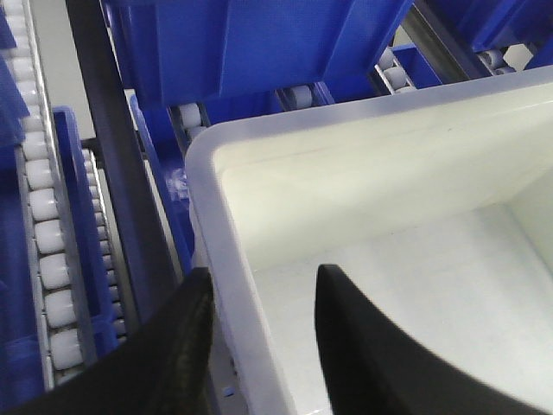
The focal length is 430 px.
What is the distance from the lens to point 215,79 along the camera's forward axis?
0.489m

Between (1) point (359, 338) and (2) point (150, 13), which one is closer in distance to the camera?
(1) point (359, 338)

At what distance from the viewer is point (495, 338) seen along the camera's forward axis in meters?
0.419

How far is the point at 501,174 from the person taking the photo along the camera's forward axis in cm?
39.9

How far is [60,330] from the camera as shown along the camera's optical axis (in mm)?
377

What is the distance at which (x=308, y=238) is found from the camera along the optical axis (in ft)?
1.244

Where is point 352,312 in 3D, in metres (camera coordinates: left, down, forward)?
(-0.018, 0.026, 0.091)

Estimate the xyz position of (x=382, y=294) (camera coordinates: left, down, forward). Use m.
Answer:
(-0.113, 0.102, 0.416)

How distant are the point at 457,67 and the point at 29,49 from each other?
585 mm

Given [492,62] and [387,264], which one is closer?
[387,264]

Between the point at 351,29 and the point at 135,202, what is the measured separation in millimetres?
312

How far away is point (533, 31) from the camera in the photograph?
64.8 centimetres

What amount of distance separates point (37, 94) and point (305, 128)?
0.426 meters

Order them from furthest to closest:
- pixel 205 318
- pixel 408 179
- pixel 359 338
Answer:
pixel 408 179
pixel 205 318
pixel 359 338

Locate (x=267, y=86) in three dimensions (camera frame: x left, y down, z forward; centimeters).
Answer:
(-0.2, -12.9, 53.6)

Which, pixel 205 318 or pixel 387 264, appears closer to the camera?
pixel 205 318

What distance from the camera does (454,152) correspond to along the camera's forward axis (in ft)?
1.054

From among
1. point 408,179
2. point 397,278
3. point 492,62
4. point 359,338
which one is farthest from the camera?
point 492,62

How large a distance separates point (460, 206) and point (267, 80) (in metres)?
0.264

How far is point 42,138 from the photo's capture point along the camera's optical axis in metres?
0.483

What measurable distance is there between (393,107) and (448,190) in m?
0.180

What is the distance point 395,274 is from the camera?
1.418ft

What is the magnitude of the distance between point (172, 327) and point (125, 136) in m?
0.392
